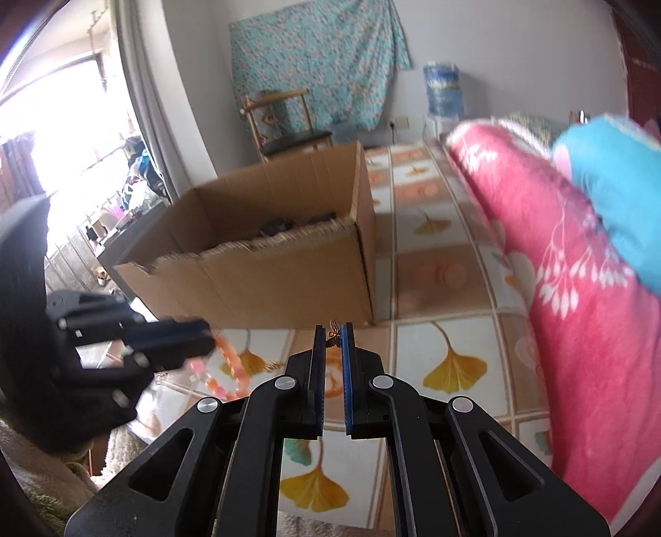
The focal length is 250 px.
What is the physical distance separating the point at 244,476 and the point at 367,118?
188.5cm

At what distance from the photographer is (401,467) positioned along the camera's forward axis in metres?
0.045

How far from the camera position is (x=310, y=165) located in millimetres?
325

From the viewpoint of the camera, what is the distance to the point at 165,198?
1448 millimetres

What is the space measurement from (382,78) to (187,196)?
161.7 cm

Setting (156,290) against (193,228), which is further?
(193,228)

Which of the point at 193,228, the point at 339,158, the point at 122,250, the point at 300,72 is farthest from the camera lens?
the point at 300,72

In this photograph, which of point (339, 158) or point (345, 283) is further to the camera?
point (339, 158)

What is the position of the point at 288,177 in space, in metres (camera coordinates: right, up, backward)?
(-0.071, 0.132, -0.341)

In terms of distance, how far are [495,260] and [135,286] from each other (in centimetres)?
41.1

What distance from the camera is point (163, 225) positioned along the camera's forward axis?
317mm

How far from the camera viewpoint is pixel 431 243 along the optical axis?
282mm

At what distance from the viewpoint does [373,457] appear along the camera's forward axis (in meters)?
0.141

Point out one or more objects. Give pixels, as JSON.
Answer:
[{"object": "pink bead bracelet", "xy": [225, 368]}, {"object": "small gold butterfly charm", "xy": [335, 333]}]

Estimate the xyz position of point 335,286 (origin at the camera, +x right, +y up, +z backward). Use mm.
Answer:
(-2, -12, -191)

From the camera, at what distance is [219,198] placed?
378 millimetres

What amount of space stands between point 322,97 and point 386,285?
5.803 feet

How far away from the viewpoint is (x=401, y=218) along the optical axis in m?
0.336
